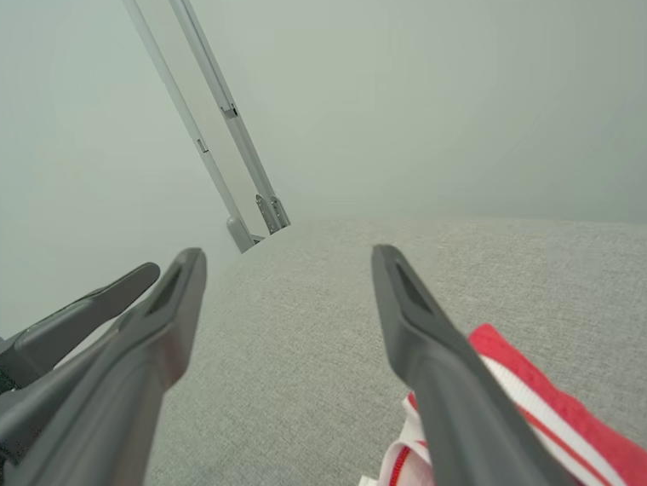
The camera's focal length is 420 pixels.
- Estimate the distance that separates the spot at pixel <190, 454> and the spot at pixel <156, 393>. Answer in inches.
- Around 9.9 inches.
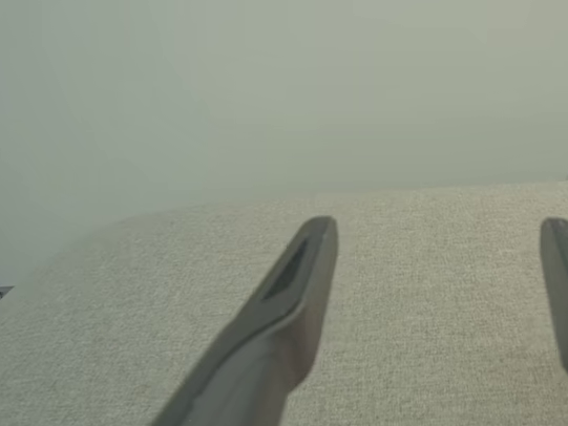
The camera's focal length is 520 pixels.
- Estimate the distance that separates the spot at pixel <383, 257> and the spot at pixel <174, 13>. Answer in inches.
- Around 19.4 inches.
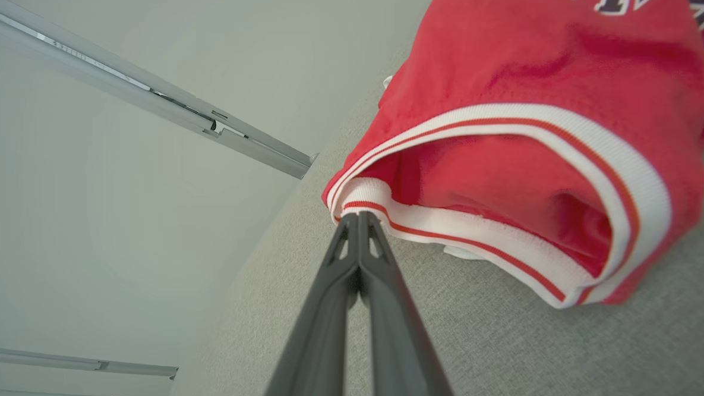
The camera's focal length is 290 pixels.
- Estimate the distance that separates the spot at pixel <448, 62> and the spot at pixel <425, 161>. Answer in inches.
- Around 2.0 inches.
